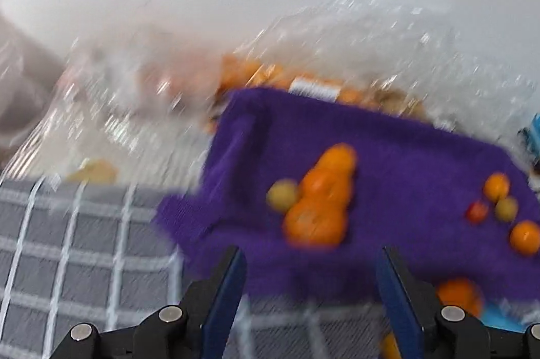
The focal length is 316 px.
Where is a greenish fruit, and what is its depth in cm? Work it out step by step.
Pixel: (283, 196)
Edges: (271, 207), (294, 182)
Apparent span = √((294 - 271)² + (207 - 182)²) = 34 px
Real span ≈ 2.6 cm
Distance from the camera = focal length · real span / apparent span = 316 · 2.6 / 34 = 24.2 cm
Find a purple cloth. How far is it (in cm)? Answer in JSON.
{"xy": [399, 165], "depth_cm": 33.3}
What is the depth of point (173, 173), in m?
0.25
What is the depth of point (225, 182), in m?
0.21
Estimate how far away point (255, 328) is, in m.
0.17
